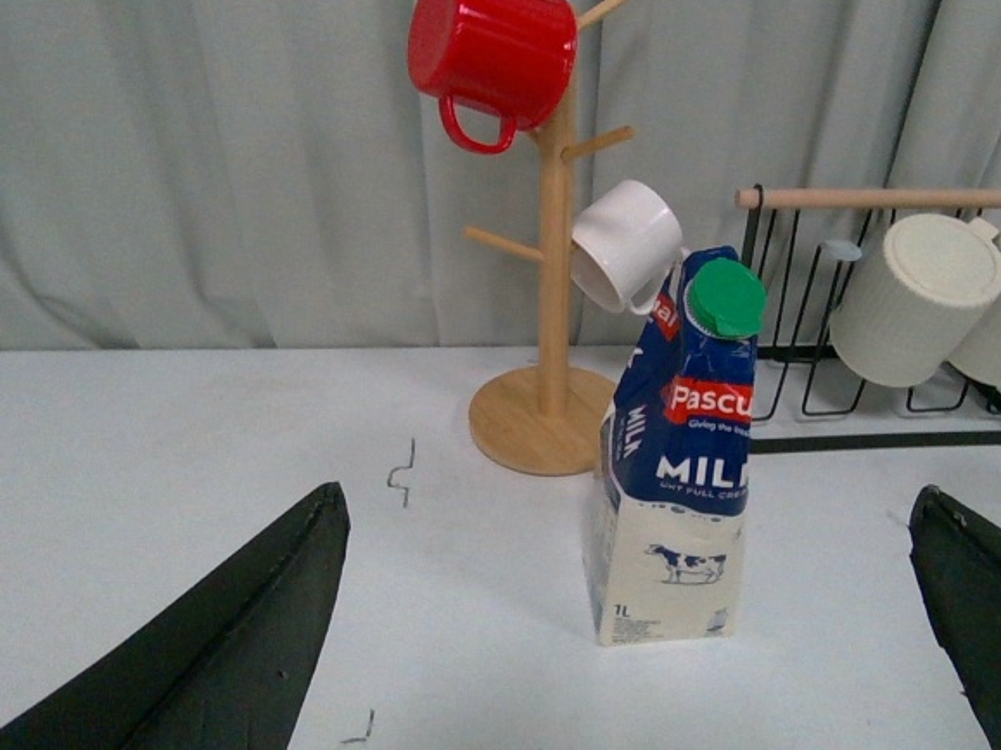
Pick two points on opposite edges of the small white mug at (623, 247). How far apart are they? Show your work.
Real size ~ 8.7 cm
Edge pixels: (592, 300), (655, 193)
Size in the image = sqrt((655 - 592)**2 + (300 - 193)**2) = 124 px
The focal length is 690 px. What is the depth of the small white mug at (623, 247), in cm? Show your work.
Distance from the camera = focal length * real size / size in the image = 690 * 8.7 / 124 = 48.4 cm
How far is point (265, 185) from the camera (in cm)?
50.3
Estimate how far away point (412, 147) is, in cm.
50.5
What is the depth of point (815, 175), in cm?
53.0
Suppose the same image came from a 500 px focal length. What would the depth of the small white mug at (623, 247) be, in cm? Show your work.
Distance from the camera = focal length * real size / size in the image = 500 * 8.7 / 124 = 35.1 cm
